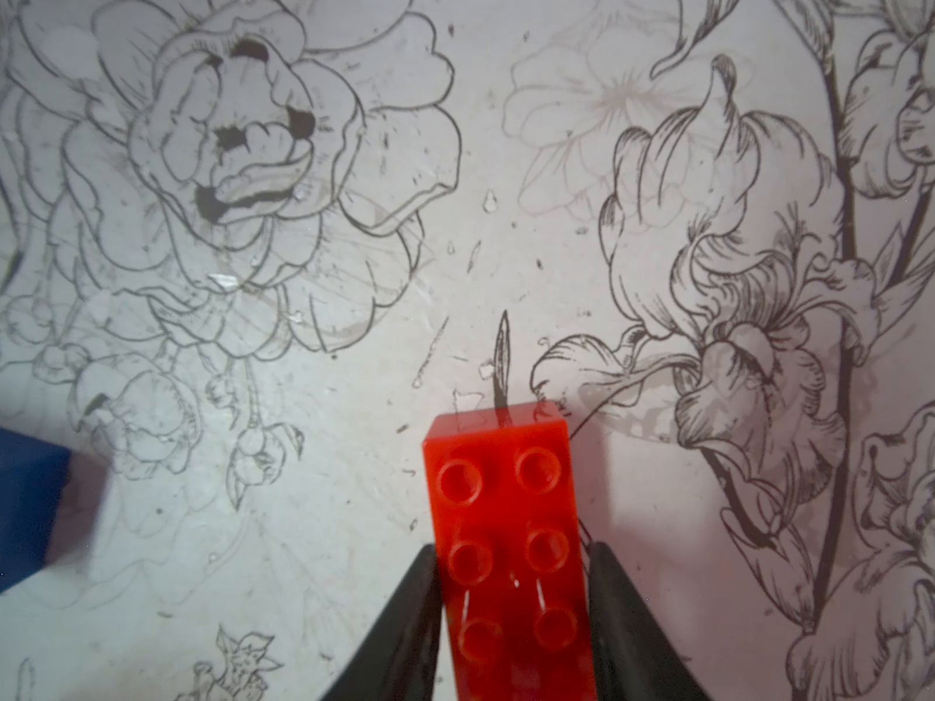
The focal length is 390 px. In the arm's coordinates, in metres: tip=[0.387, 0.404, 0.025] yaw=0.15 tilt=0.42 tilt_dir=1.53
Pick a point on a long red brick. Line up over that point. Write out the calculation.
Long red brick: pixel (502, 515)
Going straight down, the gripper lands at: (517, 567)
Offset right in the picture ≈ -0.004 m
Offset up in the picture ≈ 0.018 m
Picture right, in the arm's axes = (cos(yaw), sin(yaw)) = (cos(0.15), sin(0.15)) = (0.989, 0.149)
Picture up, in the arm's axes = (-sin(yaw), cos(yaw)) = (-0.149, 0.989)
Move = offset right × picture right + offset up × picture up = -0.004 × (0.989, 0.149) + 0.018 × (-0.149, 0.989) = (-0.007, 0.017) m
Target = tip + move = (0.387, 0.404) + (-0.007, 0.017) = (0.380, 0.421) m
Length of the move = √((-0.007)² + 0.017²) = 0.018 m
Already lined up (within 0.02 m)? 0.018 < 0.02, so yes
